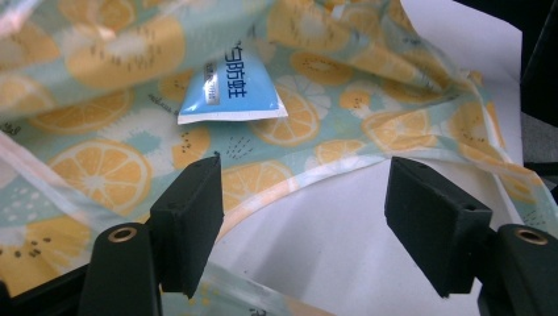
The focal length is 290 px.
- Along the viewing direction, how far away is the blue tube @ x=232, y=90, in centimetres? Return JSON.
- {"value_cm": 16.3}
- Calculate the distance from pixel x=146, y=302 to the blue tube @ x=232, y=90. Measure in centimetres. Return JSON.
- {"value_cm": 13.3}
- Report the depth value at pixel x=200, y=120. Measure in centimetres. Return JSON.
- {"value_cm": 16.7}
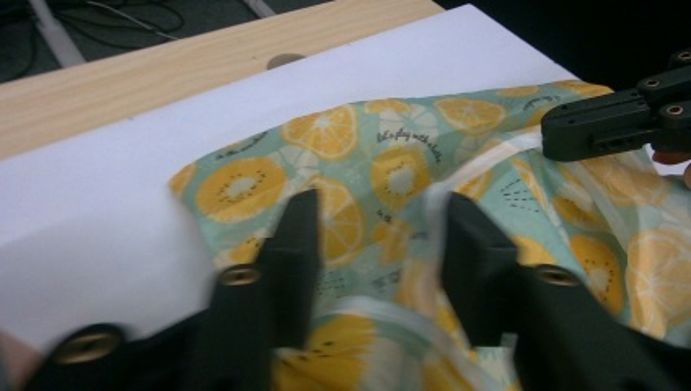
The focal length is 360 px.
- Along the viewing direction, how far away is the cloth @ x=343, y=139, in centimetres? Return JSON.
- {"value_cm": 22.4}
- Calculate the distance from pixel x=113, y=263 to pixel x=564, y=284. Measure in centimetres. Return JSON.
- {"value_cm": 20.7}
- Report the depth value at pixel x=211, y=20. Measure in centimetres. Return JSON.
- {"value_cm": 146.5}
